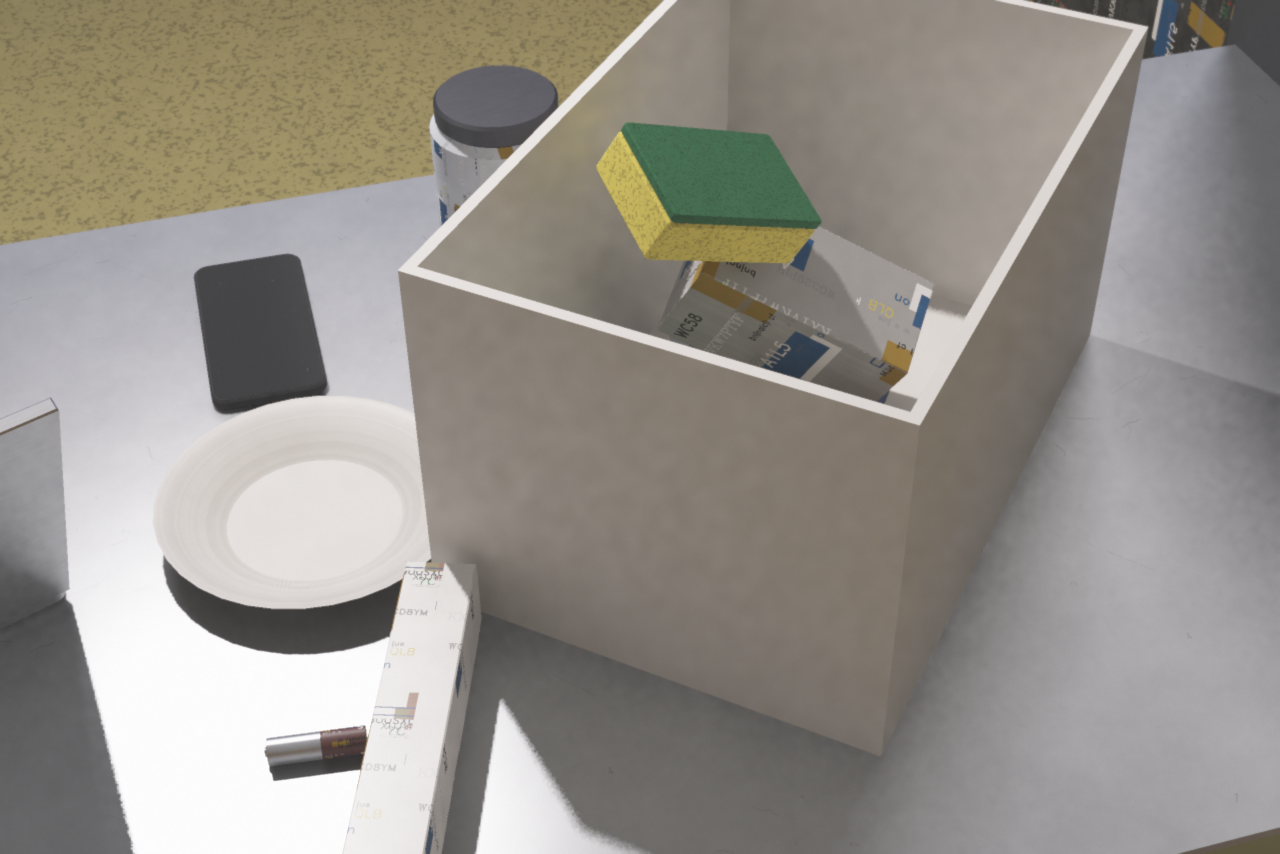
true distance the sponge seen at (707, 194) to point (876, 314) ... 5.4 in
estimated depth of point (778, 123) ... 47.2 in
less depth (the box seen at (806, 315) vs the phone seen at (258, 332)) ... the box
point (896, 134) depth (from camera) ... 45.8 in
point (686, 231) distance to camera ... 36.9 in
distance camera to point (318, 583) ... 40.4 in
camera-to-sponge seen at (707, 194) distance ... 37.3 in
